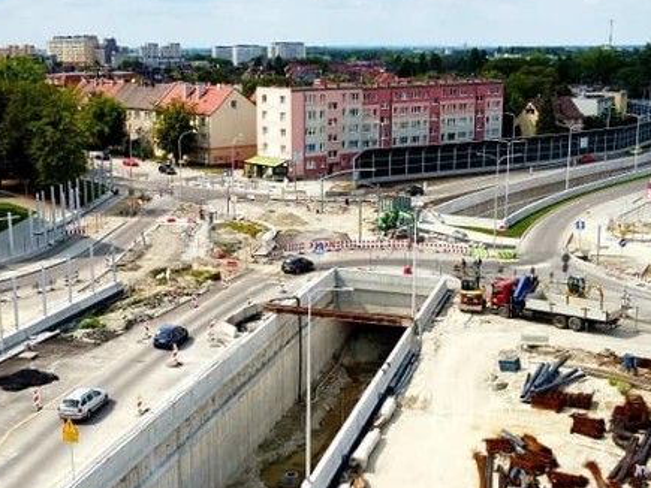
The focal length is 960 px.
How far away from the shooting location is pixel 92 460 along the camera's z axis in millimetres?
34790

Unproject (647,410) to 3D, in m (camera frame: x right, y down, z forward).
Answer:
(13.86, 7.22, 41.85)

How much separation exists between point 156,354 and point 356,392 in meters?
14.6

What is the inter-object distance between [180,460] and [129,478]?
473cm

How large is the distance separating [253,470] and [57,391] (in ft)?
34.0

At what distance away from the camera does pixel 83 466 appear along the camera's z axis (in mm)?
34279

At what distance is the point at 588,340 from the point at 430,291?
12287mm

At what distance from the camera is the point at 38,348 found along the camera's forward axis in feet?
158

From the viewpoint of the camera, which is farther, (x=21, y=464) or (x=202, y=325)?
(x=202, y=325)

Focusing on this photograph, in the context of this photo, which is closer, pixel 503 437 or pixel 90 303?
pixel 503 437

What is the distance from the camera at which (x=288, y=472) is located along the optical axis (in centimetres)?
4524

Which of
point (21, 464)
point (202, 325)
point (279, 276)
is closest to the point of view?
point (21, 464)

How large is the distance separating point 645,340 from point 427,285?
14.9 meters

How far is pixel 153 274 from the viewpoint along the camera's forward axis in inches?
2556

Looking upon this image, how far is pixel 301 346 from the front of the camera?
185ft

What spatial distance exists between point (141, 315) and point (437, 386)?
59.8 ft

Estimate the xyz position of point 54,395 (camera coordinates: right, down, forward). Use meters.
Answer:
(-11.89, 6.67, 41.47)

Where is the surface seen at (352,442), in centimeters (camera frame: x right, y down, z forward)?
(107, 798, 3845)

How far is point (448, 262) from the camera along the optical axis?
70.4 m

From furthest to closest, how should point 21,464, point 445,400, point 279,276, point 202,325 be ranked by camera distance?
point 279,276
point 202,325
point 445,400
point 21,464

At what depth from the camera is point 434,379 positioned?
46.9 metres

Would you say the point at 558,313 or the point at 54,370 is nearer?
the point at 54,370

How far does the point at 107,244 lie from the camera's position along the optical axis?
75.9 m
